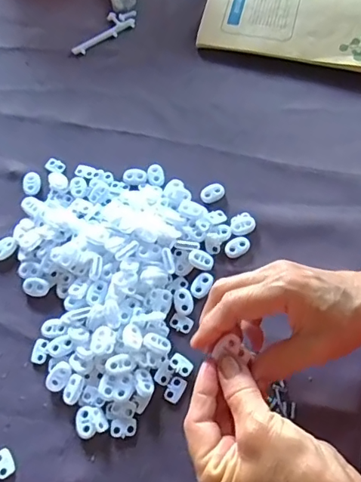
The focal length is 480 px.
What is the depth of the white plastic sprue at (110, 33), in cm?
53.2
